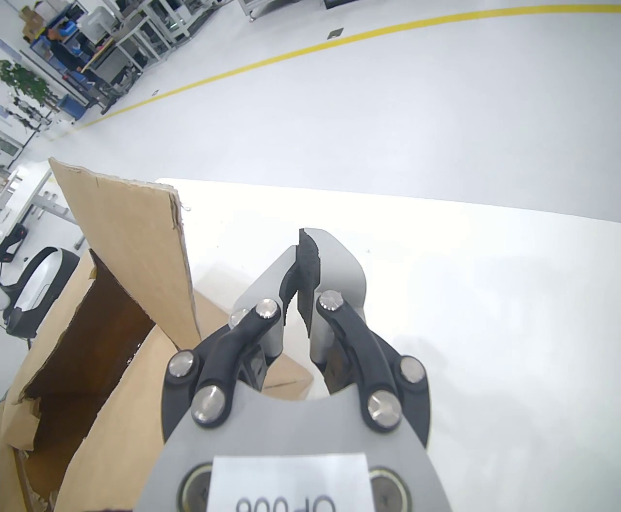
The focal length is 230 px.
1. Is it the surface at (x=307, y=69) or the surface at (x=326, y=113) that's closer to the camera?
The surface at (x=326, y=113) is closer.
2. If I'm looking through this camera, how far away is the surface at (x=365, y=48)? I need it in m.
That's 1.47 m.
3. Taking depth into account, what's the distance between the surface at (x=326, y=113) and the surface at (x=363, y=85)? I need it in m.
Straight line: 0.28 m.
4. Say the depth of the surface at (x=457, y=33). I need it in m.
The camera is 1.17 m from the surface at (x=457, y=33).
